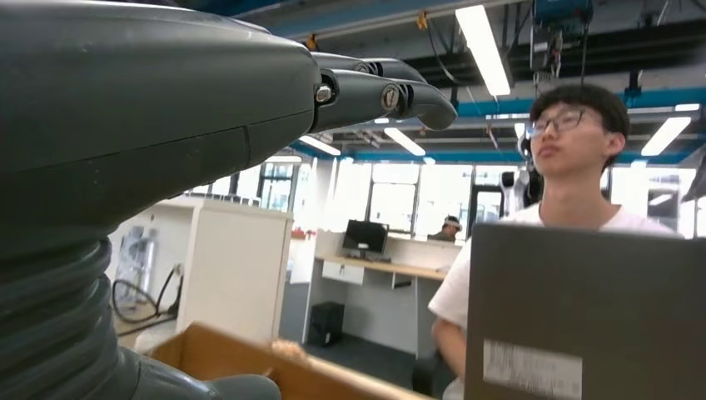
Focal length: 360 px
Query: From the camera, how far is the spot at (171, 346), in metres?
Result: 0.278
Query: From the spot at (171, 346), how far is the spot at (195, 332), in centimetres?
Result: 1.9
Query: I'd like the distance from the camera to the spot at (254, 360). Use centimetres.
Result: 25.0
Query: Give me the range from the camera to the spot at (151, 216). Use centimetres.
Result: 88.2
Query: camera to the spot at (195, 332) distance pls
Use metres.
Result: 0.282
